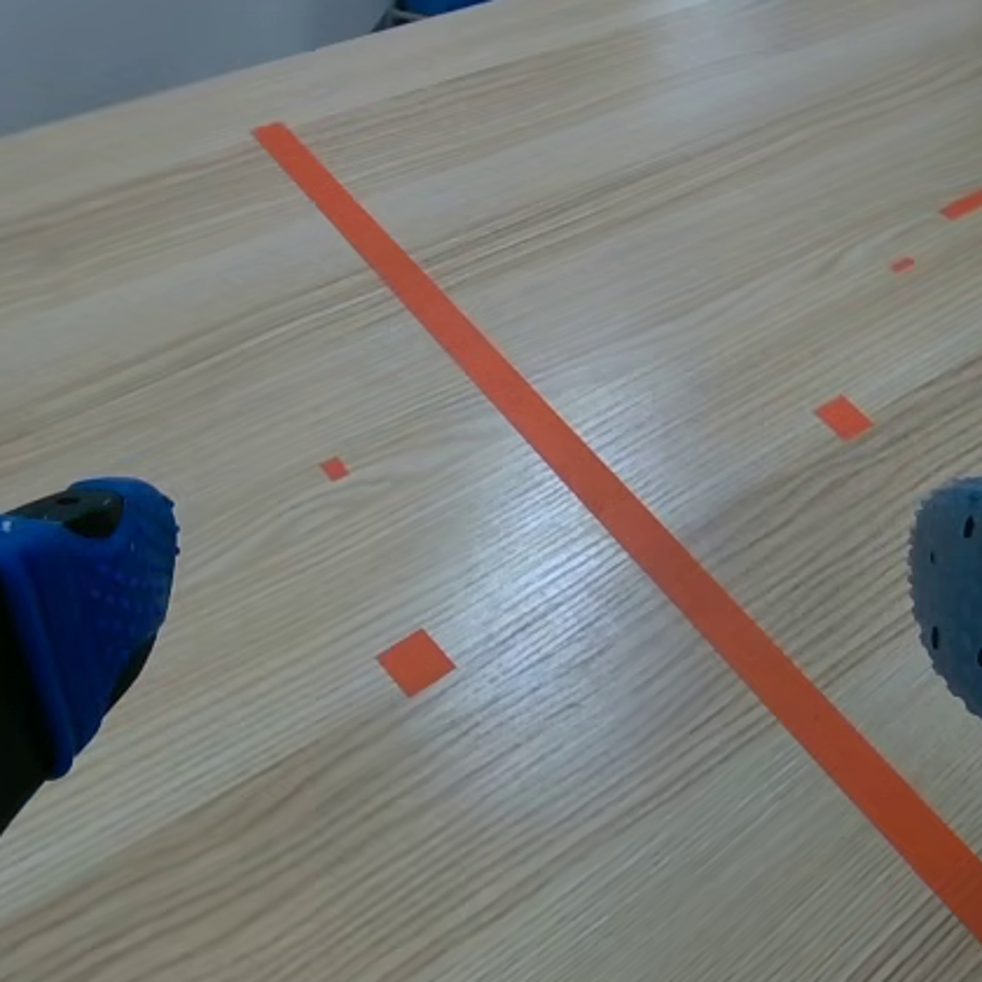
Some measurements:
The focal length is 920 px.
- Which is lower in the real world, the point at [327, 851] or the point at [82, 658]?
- The point at [327, 851].
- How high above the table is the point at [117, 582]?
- 20.2 cm.
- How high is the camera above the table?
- 29.1 cm.
